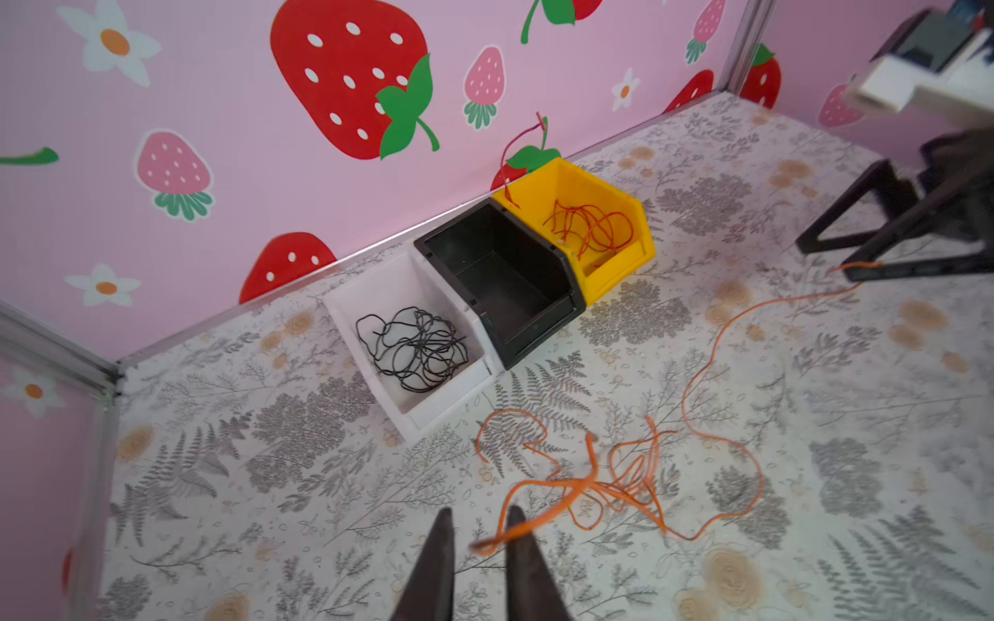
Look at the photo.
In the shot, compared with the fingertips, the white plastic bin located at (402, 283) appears higher.
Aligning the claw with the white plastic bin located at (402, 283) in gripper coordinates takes 9.6 centimetres to the left and 6.4 centimetres down.
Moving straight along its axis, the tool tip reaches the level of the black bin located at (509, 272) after 40.0 centimetres.
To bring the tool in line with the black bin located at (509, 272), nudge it right.
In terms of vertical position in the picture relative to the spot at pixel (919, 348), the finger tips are further down.
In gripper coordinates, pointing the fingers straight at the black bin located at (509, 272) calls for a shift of 4.2 centimetres to the right and 6.8 centimetres down.
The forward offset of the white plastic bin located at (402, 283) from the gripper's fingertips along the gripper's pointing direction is 35.2 centimetres.
